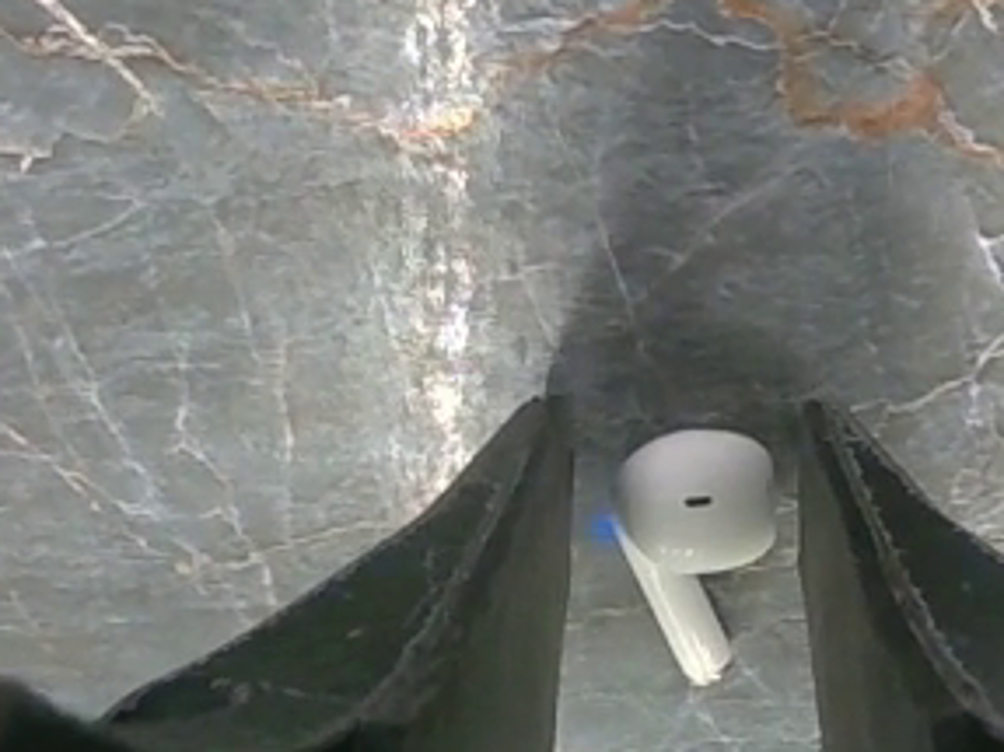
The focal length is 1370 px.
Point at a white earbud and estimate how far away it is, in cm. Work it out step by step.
Location: (697, 484)
Edge pixels: (627, 557), (760, 557)
Size in pixels = 760 - 627 = 133 px
True size ≈ 1.5 cm
Depth = focal length × true size / size in pixels = 1370 × 1.5 / 133 = 15.5 cm
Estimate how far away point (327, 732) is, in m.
0.066
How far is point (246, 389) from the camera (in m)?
0.155
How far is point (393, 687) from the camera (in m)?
0.076
